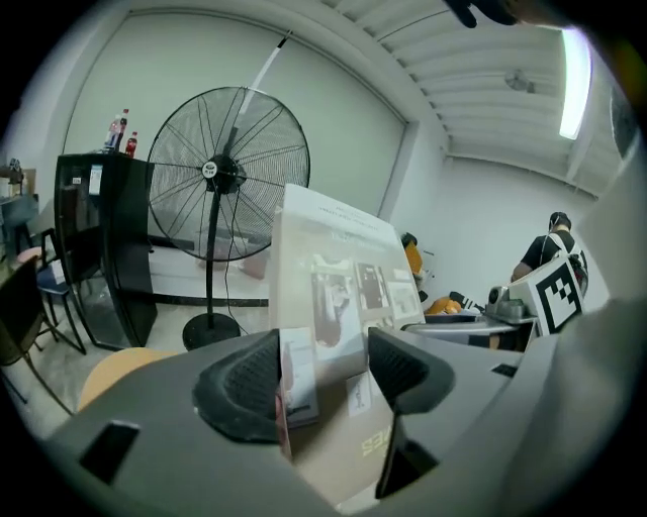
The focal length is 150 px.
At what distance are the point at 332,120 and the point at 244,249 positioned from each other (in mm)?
1342

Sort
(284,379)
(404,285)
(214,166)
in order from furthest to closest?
(214,166), (404,285), (284,379)

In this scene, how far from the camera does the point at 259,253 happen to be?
3.269 feet

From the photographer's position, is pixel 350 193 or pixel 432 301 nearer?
pixel 350 193

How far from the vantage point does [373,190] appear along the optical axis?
1599 mm

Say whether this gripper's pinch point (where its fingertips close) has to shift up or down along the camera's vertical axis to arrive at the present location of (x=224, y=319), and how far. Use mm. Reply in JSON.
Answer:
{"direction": "down", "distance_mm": 419}

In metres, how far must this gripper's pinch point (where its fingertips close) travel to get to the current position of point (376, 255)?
0.08

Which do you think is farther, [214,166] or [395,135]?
[395,135]

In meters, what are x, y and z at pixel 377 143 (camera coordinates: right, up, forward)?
(0.598, 1.216, 1.382)

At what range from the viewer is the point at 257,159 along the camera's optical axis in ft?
1.82

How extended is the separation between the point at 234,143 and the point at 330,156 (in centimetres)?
96.6

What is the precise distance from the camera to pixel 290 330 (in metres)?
0.10

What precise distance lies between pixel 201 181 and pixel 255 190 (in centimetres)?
23.6

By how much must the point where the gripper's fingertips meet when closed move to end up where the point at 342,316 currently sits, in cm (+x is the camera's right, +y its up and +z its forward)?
(0.7, 0.7, 0.1)

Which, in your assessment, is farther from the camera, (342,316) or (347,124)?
(347,124)

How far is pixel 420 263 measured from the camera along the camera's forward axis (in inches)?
69.11

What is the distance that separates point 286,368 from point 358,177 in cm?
167.5

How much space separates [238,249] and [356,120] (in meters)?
1.57

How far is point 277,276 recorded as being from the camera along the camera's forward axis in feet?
0.35

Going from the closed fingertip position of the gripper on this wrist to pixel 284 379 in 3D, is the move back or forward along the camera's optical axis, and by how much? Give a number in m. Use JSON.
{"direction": "back", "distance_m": 0.027}

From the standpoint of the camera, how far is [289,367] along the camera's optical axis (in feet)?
0.28

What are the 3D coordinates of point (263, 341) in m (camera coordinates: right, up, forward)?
(-0.036, -0.053, 0.083)

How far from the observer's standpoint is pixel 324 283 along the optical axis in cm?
11.4

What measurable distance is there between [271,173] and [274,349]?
68.3 cm

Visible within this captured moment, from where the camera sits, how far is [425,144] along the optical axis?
144.5cm

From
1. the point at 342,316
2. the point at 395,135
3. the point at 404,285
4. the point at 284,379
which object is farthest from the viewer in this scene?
the point at 395,135

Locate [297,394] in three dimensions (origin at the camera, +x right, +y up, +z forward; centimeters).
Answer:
(-1.7, -9.5, 8.1)
